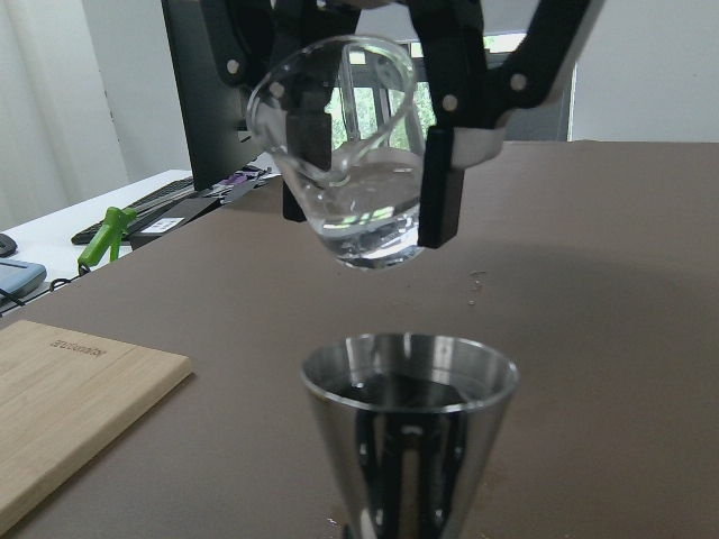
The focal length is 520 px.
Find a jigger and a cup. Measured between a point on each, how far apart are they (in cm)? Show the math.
Jigger: at (408, 449), depth ≈ 12.9 cm
Cup: at (333, 112), depth ≈ 15.1 cm
Difference in the image plane ≈ 9.2 cm
Depth difference = 15.1 - 12.9 = 2.2 cm
Straight-line distance = √(difference in the image plane² + depth difference²) = √(9.2² + 2.2²) = 9.5 cm
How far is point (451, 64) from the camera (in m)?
0.14
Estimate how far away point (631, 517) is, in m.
0.31
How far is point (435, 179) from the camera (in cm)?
15.3
